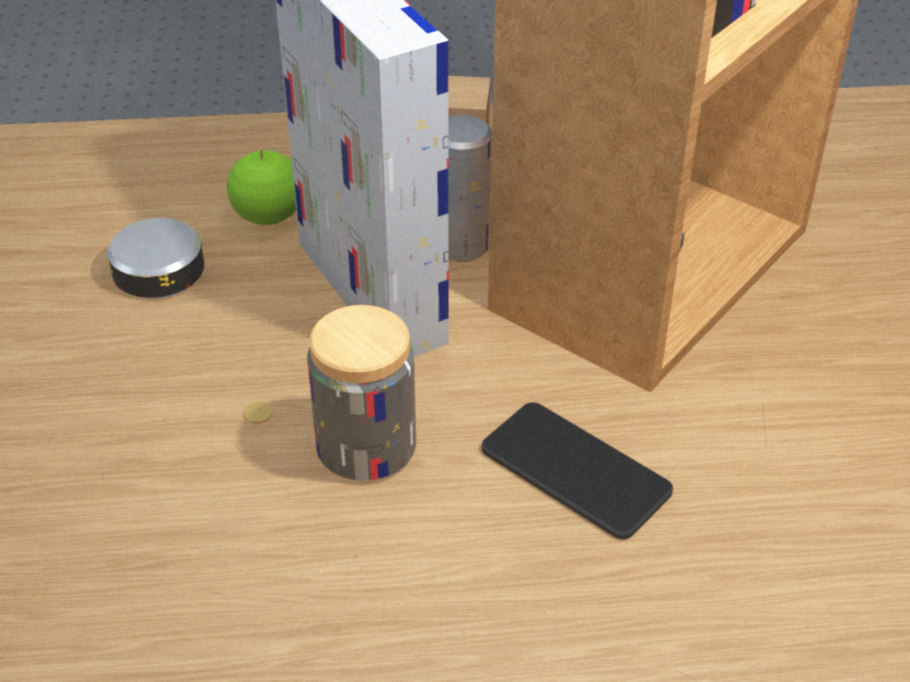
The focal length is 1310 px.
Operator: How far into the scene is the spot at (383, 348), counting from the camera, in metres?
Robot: 0.971m
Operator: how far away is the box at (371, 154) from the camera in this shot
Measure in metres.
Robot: 1.010m
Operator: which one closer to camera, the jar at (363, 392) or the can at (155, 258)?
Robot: the jar
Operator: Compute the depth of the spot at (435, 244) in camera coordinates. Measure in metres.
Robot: 1.074m
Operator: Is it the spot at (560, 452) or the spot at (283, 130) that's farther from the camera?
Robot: the spot at (283, 130)
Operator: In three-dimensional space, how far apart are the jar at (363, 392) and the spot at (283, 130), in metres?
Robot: 0.525m
